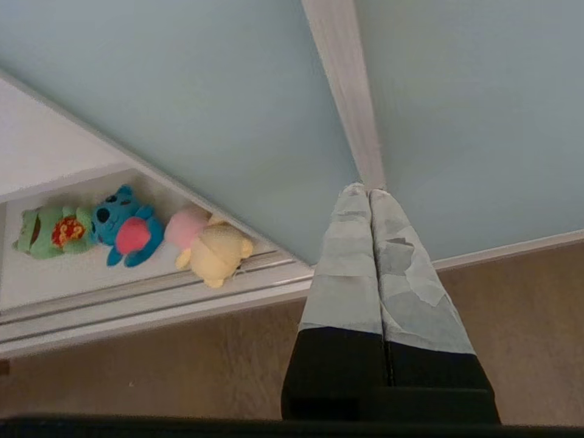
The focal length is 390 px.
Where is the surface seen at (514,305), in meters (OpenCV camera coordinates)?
(0.479, 0.187, 0.787)

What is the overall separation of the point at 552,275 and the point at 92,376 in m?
1.088

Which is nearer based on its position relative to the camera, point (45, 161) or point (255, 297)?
point (45, 161)

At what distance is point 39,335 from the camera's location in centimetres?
95.8

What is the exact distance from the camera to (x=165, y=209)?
37.35 inches

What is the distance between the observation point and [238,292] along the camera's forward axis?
2.834ft

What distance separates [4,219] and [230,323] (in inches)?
25.59

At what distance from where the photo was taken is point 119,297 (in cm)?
93.2

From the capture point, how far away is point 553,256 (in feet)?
2.607

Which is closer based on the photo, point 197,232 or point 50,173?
point 50,173

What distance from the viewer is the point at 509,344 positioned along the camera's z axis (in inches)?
30.27

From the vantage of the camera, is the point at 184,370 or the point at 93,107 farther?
the point at 184,370

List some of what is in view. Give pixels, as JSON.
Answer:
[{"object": "pale frame strip", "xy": [347, 91]}]

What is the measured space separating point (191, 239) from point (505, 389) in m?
0.716

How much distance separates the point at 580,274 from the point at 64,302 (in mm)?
1170

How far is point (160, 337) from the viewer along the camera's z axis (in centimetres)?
96.2

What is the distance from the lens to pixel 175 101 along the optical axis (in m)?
0.235

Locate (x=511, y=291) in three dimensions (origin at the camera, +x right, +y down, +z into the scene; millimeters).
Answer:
(476, 158, 797)
